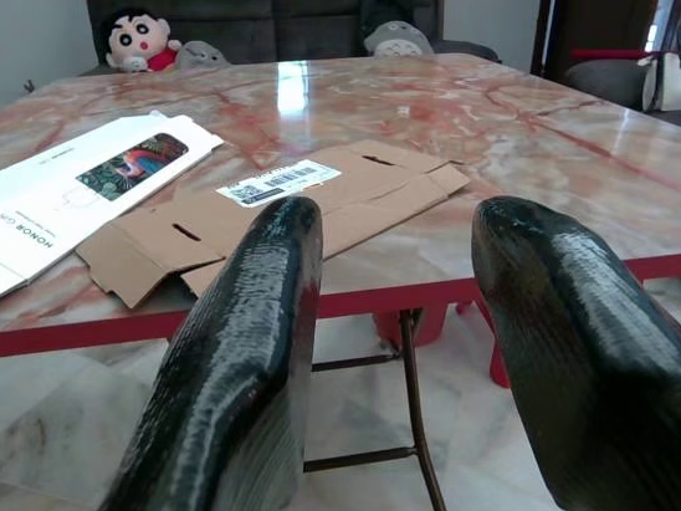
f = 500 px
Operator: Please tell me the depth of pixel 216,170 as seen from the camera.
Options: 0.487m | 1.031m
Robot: 0.487m
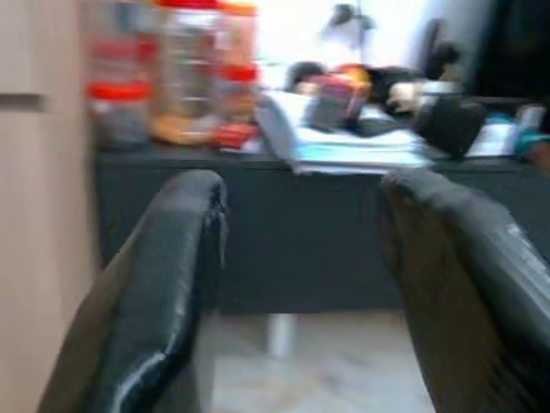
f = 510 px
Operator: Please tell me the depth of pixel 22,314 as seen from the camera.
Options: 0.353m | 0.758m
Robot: 0.758m
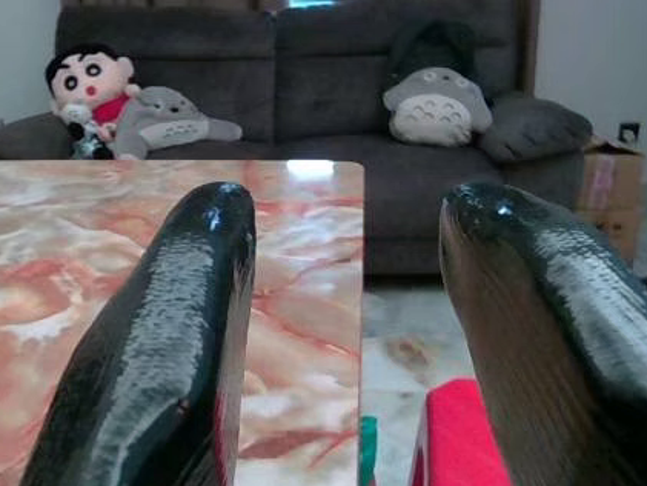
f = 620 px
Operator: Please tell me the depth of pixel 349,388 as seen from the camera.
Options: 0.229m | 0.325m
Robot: 0.325m
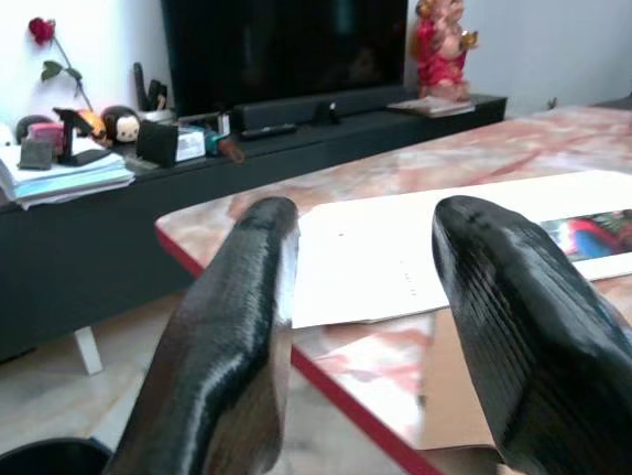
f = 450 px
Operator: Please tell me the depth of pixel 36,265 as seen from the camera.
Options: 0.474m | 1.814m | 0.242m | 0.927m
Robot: 0.927m
